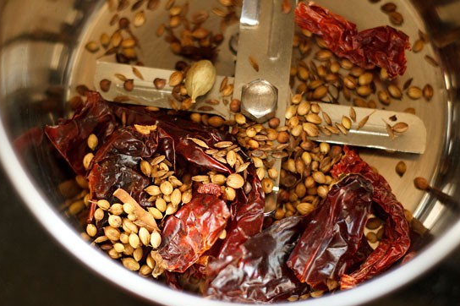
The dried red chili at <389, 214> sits 225 millimetres from the camera.
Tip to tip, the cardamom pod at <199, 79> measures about 12 millimetres.
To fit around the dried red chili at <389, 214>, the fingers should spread 23 millimetres.
